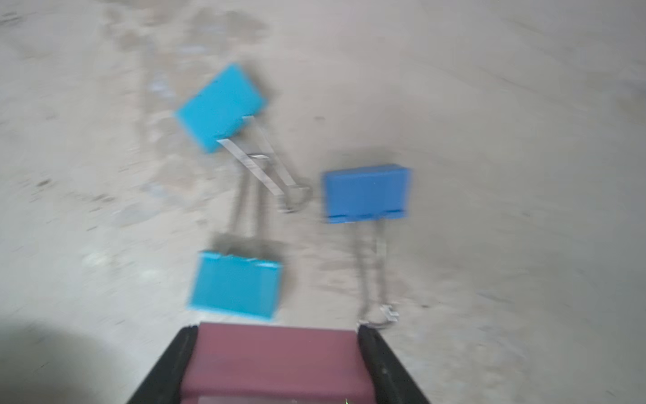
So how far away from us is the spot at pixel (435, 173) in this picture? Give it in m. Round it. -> 0.22 m
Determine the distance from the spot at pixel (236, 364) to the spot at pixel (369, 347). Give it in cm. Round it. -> 4 cm
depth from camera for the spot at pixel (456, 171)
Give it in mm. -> 223 mm
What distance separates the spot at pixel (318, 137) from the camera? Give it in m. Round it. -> 0.22 m
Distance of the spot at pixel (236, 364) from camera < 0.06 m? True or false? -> false
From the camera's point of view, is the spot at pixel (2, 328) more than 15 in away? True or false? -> false
